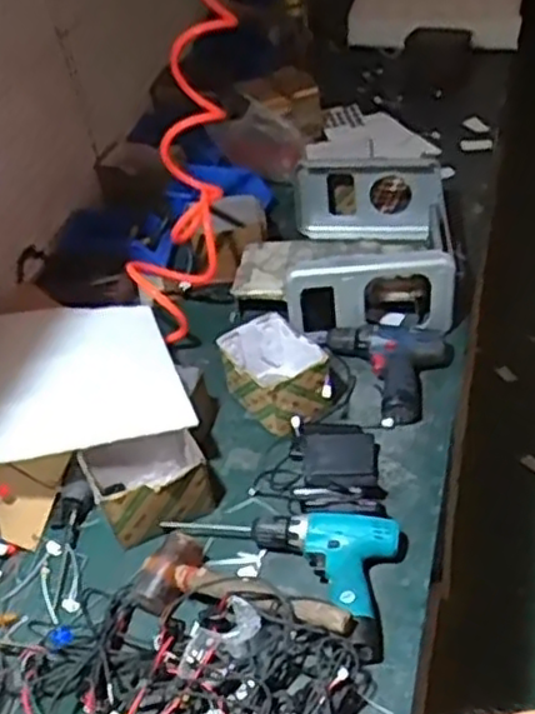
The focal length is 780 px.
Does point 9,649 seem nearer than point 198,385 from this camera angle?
Yes

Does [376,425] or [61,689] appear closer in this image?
[61,689]

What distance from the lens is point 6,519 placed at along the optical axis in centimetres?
102.8

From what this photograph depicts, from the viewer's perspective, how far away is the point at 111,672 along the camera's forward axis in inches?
32.60

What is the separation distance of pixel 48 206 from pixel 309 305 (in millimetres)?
537

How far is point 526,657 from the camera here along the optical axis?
1.616 metres

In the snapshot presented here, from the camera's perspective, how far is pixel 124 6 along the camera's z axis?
153.0 cm

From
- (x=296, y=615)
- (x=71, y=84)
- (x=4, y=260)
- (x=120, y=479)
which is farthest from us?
(x=71, y=84)

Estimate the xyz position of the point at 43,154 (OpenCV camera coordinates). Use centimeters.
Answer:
(-37.4, -32.6, 147.2)

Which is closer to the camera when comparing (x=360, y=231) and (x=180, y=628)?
(x=180, y=628)

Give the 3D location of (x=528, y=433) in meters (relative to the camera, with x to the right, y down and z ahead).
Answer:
(0.711, 0.209, 2.091)

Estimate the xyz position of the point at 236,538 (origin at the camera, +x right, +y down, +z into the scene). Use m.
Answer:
(-0.040, 0.236, 0.999)

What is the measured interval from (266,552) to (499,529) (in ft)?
3.372

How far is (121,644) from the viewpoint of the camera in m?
0.884

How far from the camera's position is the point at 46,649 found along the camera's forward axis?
0.876 m

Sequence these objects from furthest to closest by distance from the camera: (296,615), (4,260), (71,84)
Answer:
(71,84) → (4,260) → (296,615)

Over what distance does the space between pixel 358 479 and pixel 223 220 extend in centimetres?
65.4

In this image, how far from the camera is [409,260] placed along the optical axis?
3.978 feet

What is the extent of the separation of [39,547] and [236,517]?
260mm

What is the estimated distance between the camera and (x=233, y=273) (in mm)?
1394

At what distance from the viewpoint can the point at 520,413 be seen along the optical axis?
7.061ft

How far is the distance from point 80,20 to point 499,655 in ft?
4.792

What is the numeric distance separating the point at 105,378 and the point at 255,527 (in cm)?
29.8
